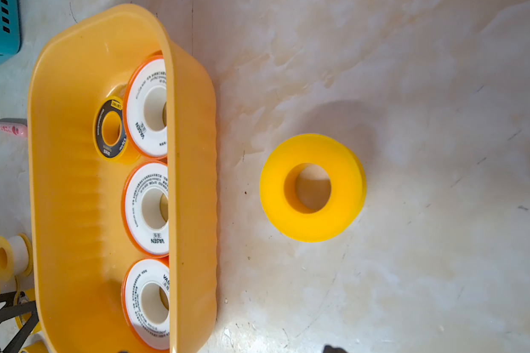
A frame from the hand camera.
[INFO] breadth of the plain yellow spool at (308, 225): 0.058 meters
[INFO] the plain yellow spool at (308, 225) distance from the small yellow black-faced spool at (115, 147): 0.186 meters
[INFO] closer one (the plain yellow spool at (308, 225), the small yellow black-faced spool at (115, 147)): the plain yellow spool
